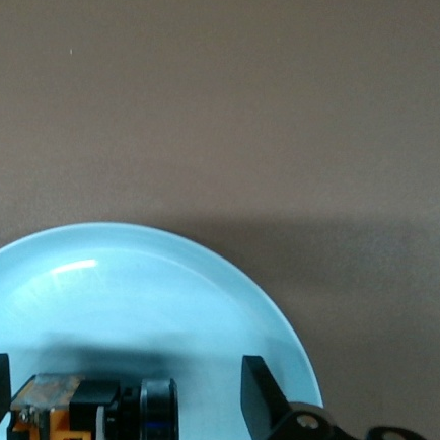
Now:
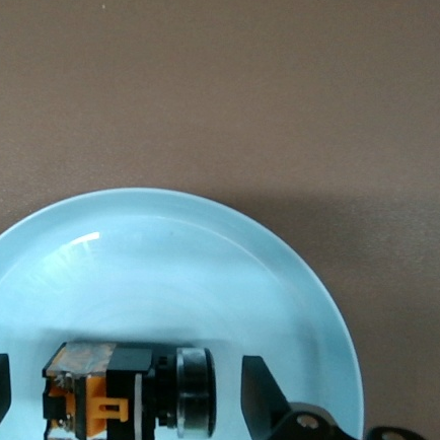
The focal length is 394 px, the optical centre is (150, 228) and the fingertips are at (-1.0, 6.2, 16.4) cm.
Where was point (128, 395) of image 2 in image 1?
[91, 428]
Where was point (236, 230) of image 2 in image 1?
[199, 262]
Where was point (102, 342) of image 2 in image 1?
[71, 373]
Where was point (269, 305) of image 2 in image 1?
[233, 335]
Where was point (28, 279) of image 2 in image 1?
out of view
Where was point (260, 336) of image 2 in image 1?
[224, 365]
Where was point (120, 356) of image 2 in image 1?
[85, 389]
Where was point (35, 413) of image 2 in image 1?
out of view
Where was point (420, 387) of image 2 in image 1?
[383, 410]
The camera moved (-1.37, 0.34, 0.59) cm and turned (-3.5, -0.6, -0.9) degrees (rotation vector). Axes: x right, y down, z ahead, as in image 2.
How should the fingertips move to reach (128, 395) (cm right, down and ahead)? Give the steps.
Same point in image 1: (91, 428)
Lens distortion: small
Without the rotation = (91, 428) rotated by (3.5, 0.6, 0.9) degrees = (94, 397)
Disparity in x = 94 − 128 = -34 px
Pixels from centre = 94 − 150 = -56 px
Depth = (focal length × move right − pixels from centre × move ahead) / disparity = (394 × (-1.37) − (-56) × 0.59) / (-34) = (-539.78 − (-33.04)) / (-34) = -506.74 / (-34) = 14.9 cm
Right of the camera = (x − centre x) × depth / focal length = (128 − 150) × 14.9 / 394 = -0.8 cm
Down from the camera = (y − centre y) × depth / focal length = (395 − 228) × 14.9 / 394 = 6.3 cm
Offset = (right, down, depth) − fingertips = (-0.8, 6.3, 14.9) − (-1.0, 6.2, 16.4) = (0.2, 0.1, -1.5) cm
Between the fingers? yes
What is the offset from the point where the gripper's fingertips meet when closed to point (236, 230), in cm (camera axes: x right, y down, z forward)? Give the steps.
Same point in image 1: (199, 262)
Lens distortion: small
Without the rotation = (199, 262) rotated by (3.5, 0.6, 0.9) degrees = (203, 239)
Disparity in x = 203 − 236 = -33 px
Pixels from centre = 203 − 150 = 53 px
Depth = (focal length × move right − pixels from centre × move ahead) / disparity = (394 × (-1.37) − 53 × 0.59) / (-33) = (-539.78 − 31.27) / (-33) = -571.05 / (-33) = 17.3 cm
Right of the camera = (x − centre x) × depth / focal length = (236 − 150) × 17.3 / 394 = 3.8 cm
Down from the camera = (y − centre y) × depth / focal length = (230 − 228) × 17.3 / 394 = 0.1 cm
Offset = (right, down, depth) − fingertips = (3.8, 0.1, 17.3) − (-1.0, 6.2, 16.4) = (4.8, -6.1, 0.9) cm
Between the fingers? no
